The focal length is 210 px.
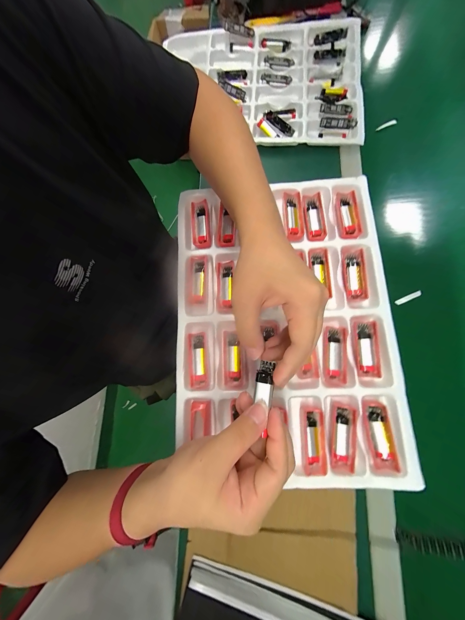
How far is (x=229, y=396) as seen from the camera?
0.969 ft

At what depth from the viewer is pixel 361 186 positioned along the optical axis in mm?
341

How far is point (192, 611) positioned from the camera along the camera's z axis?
0.989 ft

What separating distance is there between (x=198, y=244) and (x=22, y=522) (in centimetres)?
39.6

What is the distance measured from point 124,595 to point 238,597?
18.2cm

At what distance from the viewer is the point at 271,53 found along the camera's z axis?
0.48 meters

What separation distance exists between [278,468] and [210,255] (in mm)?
291

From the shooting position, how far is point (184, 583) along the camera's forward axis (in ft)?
1.02

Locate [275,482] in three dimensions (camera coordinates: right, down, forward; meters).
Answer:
(0.034, 0.135, 0.162)

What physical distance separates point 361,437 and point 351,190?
375 millimetres

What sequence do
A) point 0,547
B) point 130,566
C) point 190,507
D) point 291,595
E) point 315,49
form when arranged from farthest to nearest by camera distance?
point 315,49 > point 130,566 > point 291,595 > point 0,547 > point 190,507

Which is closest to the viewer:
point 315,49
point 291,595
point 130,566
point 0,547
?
point 0,547

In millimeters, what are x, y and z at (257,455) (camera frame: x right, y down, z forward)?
(24, 140, 199)

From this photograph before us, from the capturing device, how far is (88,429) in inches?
34.58

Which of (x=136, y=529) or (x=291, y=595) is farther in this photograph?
(x=291, y=595)

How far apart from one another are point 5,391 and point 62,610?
1.105 ft

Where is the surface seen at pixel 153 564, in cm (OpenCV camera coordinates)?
(-13.7, 44.5, 36.3)

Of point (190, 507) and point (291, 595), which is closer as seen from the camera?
point (190, 507)

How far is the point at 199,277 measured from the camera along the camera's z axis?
338 millimetres

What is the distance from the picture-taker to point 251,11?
0.54 meters

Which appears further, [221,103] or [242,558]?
[242,558]

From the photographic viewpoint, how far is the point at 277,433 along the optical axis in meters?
0.18

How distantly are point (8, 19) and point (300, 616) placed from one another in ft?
2.23
